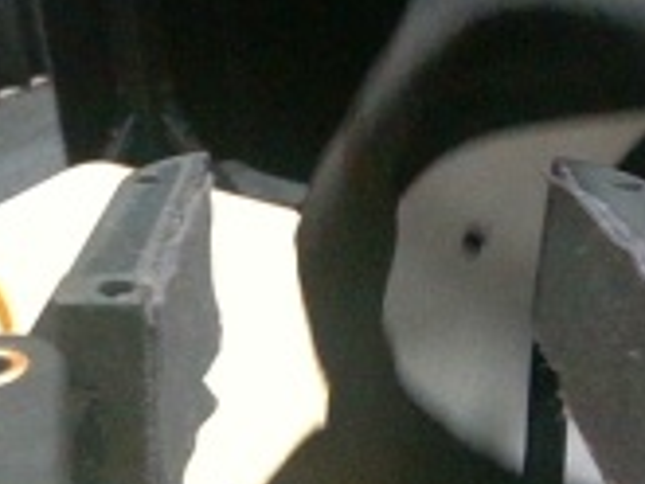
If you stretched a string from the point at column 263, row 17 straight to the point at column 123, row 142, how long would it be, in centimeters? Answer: It comes to 37.8 cm.
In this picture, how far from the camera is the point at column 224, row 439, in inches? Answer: Somewhere near 17.0 in.
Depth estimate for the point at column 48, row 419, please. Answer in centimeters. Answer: Estimated at 6.3 cm.
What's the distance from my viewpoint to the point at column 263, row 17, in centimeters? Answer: Around 155.5 cm.
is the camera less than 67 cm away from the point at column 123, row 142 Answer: no
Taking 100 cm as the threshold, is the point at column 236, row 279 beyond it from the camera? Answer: no
